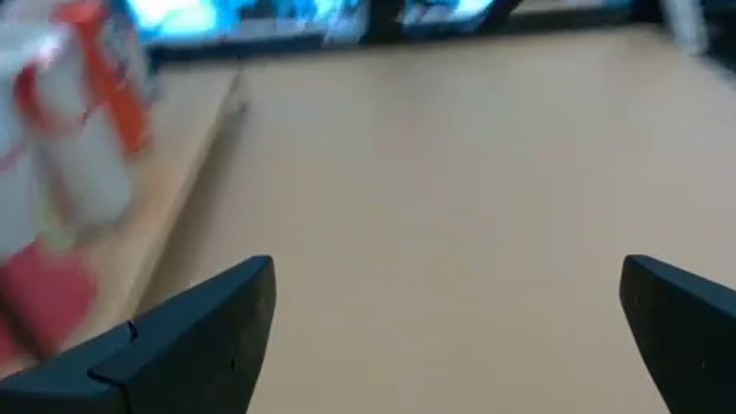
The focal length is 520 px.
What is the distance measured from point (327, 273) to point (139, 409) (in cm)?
31.7

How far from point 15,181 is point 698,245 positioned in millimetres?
403

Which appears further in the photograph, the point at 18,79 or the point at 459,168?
the point at 459,168

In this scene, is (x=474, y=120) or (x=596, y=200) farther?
(x=474, y=120)

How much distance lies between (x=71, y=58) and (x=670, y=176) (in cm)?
43.1

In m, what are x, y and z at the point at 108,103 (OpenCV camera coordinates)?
(-0.180, -0.072, 0.373)

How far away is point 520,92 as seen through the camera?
0.565 m

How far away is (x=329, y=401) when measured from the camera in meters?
0.302

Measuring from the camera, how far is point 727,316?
7.5cm

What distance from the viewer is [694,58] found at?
0.596m

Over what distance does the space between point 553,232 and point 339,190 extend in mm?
177

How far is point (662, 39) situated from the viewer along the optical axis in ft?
2.113

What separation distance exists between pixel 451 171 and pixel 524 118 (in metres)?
0.121

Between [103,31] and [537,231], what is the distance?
33.5 centimetres

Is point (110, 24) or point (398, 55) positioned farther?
point (398, 55)

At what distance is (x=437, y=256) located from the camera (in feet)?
1.243

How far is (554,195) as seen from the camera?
40.9 cm

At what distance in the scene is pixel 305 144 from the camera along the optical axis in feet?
1.691

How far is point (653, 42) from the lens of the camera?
0.642 metres

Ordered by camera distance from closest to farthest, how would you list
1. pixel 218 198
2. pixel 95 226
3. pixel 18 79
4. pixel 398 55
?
pixel 18 79
pixel 95 226
pixel 218 198
pixel 398 55

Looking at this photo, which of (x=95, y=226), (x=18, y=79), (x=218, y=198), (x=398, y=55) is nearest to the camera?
(x=18, y=79)

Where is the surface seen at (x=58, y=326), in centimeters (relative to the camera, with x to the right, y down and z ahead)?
(-16.0, 6.2, 28.2)

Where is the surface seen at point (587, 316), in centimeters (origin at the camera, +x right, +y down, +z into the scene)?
(13.8, 6.9, 32.4)
